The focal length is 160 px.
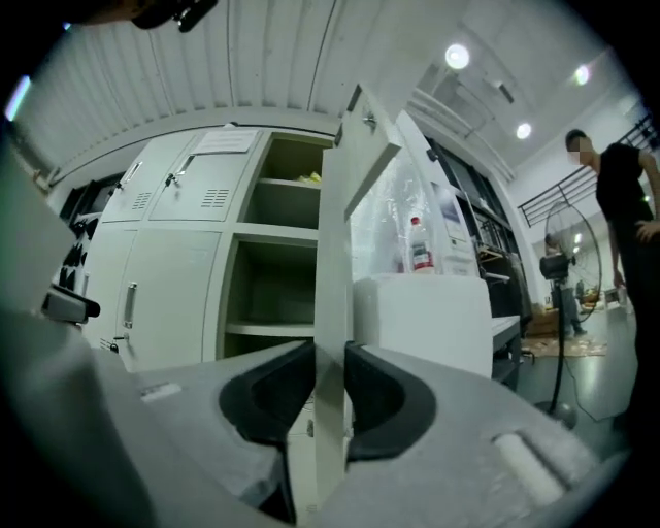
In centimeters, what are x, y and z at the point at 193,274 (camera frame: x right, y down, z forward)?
(-30.9, 2.3, 27.8)

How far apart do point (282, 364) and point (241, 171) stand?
1.681ft

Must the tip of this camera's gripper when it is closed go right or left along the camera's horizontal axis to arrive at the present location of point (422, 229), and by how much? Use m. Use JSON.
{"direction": "right", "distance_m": 0.320}

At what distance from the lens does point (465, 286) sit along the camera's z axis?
408mm

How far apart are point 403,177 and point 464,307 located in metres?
0.632

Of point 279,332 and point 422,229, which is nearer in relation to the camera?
point 279,332

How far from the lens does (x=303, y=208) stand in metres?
0.599

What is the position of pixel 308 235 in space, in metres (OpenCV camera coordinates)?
(-0.058, -0.071, 0.375)

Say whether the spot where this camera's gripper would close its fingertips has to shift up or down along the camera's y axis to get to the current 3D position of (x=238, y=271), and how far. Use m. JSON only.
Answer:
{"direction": "up", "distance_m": 0.033}

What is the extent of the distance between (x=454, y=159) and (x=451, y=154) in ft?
0.509

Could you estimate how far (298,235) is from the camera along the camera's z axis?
0.369 m

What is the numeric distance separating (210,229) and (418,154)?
222.8cm

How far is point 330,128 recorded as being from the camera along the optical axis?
1154 mm

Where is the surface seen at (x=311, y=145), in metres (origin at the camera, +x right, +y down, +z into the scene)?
(-0.082, -0.477, 0.534)

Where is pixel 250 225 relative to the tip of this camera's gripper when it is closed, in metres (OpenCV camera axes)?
(-0.192, -0.148, 0.239)

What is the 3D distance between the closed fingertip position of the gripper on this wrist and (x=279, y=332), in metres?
0.284

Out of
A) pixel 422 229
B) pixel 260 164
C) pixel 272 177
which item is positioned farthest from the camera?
pixel 272 177

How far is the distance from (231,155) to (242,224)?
0.286 meters

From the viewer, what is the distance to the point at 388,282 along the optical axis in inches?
13.23

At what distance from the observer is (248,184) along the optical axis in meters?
0.376

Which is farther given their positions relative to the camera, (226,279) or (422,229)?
(422,229)

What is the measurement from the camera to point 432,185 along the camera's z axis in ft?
4.543

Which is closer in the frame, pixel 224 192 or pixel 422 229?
pixel 224 192

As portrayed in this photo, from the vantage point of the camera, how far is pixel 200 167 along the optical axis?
355 mm

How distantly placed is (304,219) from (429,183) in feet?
4.938

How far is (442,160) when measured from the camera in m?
2.345

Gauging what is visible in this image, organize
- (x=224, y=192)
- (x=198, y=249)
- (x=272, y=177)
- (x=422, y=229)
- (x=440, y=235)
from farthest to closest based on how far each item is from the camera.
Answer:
(x=440, y=235)
(x=272, y=177)
(x=422, y=229)
(x=224, y=192)
(x=198, y=249)
